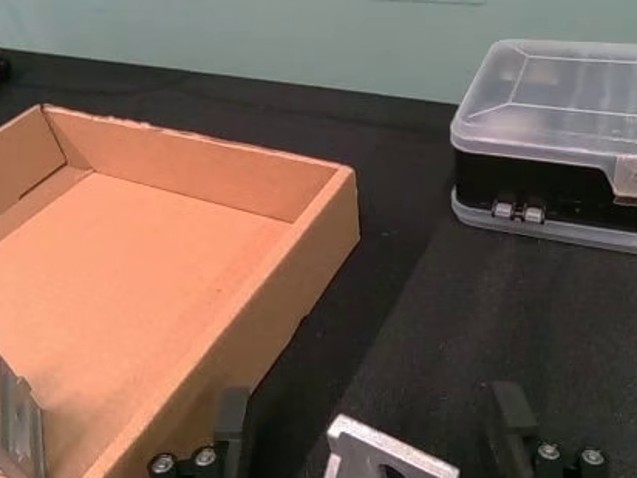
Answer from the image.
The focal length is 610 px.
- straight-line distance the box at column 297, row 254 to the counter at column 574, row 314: 10.8 cm
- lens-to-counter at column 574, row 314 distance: 23.3 cm
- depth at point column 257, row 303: 21.0 cm
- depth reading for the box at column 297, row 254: 22.7 cm
